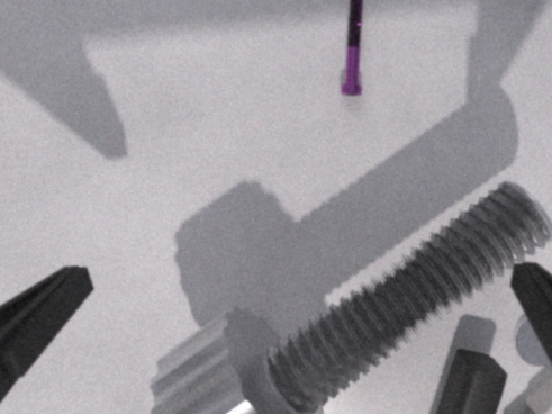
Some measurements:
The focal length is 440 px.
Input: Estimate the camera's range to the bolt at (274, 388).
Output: 10.5 cm
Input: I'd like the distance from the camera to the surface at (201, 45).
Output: 12.3 cm
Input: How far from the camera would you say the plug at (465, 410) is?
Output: 12.4 cm
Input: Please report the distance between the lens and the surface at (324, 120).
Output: 12.5 cm
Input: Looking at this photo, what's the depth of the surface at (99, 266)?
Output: 13.5 cm
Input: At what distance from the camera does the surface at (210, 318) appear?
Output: 13.7 cm
